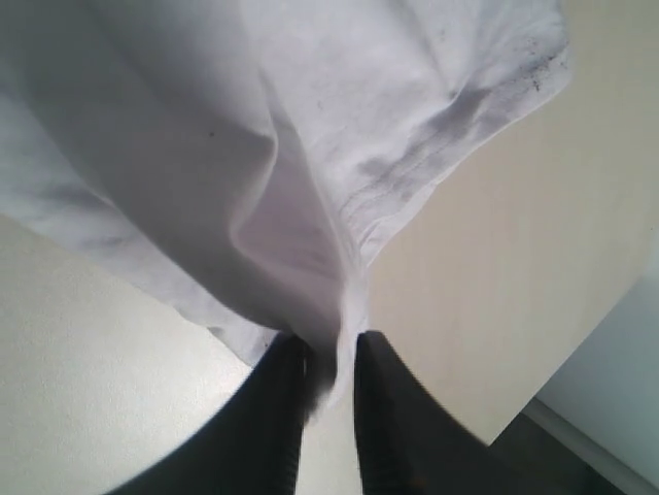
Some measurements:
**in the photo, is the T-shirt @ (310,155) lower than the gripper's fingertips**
no

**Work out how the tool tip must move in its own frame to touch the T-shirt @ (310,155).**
left 0.7 centimetres, up 3.1 centimetres, forward 9.4 centimetres

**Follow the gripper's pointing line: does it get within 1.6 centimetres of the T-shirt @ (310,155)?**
no

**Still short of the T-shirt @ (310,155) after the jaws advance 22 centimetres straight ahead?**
no

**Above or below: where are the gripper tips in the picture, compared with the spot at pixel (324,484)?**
above

